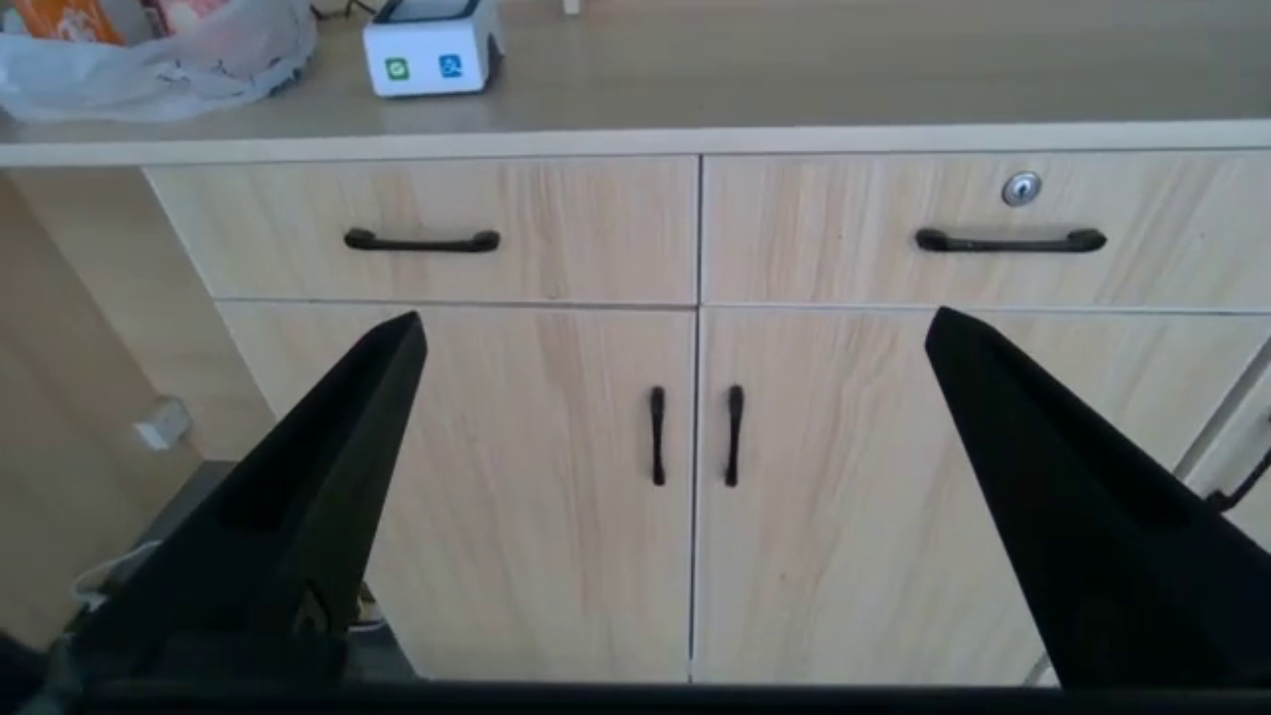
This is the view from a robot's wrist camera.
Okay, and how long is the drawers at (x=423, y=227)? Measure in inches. Probably 15.6 inches.
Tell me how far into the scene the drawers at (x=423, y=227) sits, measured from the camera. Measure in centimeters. Depth: 48.1 centimeters.
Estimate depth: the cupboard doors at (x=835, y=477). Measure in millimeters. Estimated at 633 millimeters.
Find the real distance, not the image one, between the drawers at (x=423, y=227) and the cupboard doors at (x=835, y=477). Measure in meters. That's roughly 0.438 meters.
